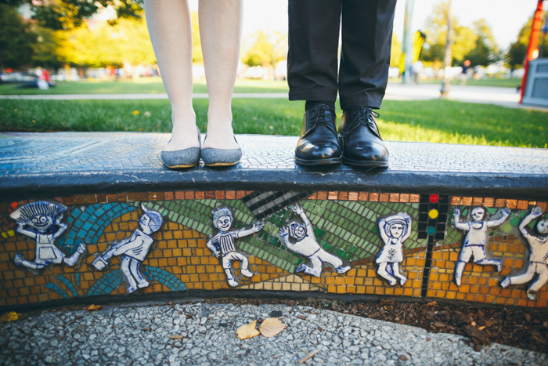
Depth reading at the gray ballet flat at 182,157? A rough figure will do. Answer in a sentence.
The camera depth at the gray ballet flat at 182,157 is 35 inches.

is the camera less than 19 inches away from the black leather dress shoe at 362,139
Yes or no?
No

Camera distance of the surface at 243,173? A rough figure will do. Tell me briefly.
The depth of the surface at 243,173 is 35 inches.

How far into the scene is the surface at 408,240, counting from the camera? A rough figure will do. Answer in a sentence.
Measured from the camera, the surface at 408,240 is 36 inches away.

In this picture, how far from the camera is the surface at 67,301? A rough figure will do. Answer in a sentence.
The z-distance from the camera to the surface at 67,301 is 37 inches.

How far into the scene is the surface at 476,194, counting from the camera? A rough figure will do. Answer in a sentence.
The camera is separated from the surface at 476,194 by 34 inches.

